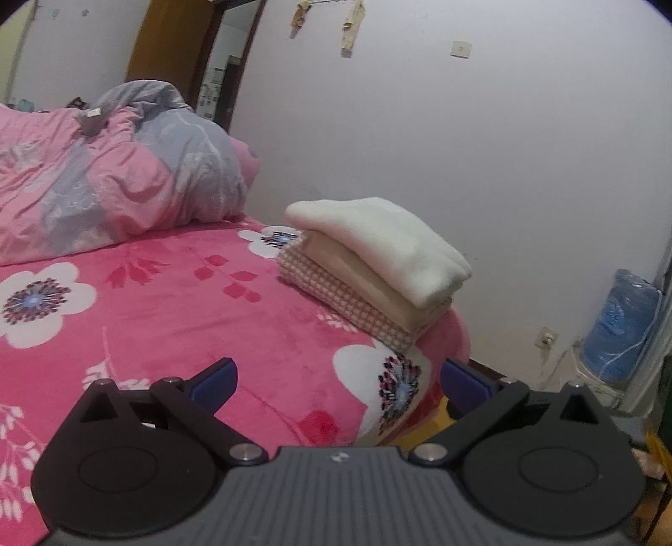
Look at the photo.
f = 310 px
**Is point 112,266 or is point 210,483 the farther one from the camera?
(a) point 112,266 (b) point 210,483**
a

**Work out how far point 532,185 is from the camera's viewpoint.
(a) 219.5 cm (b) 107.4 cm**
b

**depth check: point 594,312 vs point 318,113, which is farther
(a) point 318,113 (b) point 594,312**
a

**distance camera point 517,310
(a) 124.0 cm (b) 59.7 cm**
a

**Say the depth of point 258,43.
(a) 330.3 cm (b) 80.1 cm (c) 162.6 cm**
c

